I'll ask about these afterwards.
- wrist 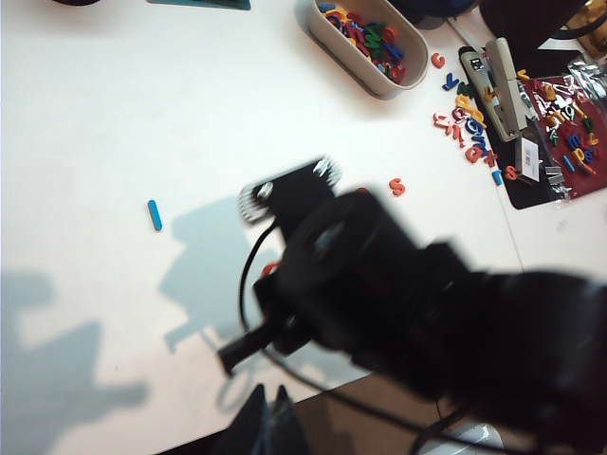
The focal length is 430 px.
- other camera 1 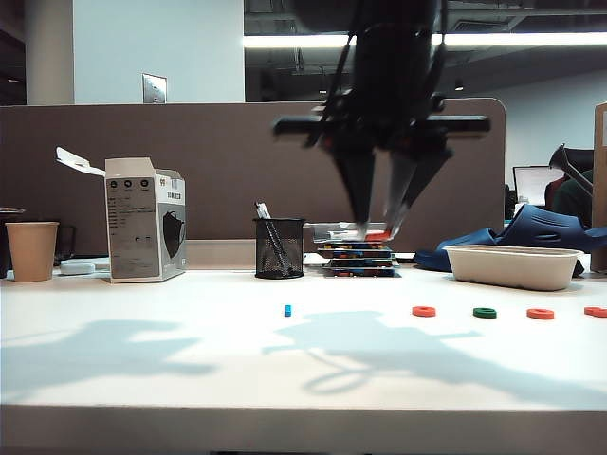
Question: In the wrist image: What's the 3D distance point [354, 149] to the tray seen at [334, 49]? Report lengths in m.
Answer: Estimated: 0.139 meters.

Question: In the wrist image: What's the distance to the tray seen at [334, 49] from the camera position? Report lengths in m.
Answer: Somewhere near 0.579 meters.

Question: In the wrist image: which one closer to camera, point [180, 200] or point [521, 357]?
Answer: I'd say point [521, 357].

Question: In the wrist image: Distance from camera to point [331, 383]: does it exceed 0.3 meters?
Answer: yes

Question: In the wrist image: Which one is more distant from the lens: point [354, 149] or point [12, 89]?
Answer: Point [354, 149] is the farther one.

